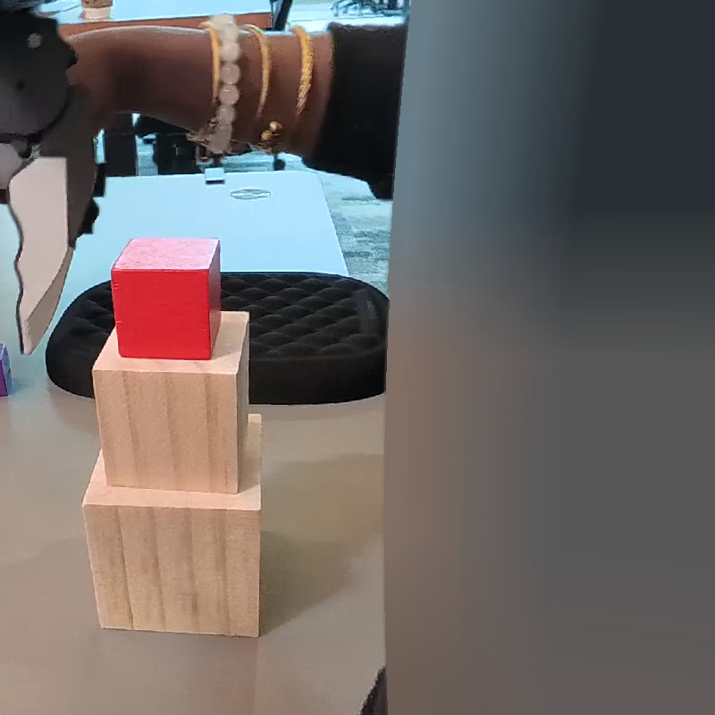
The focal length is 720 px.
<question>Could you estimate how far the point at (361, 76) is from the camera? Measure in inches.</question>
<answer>16.3 inches</answer>
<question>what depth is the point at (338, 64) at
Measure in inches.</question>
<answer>16.2 inches</answer>
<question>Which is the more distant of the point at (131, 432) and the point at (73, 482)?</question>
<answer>the point at (73, 482)</answer>
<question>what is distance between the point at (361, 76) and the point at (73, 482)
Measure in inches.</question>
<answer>10.6 inches</answer>
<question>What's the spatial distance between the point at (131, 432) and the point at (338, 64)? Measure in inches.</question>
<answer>11.4 inches</answer>
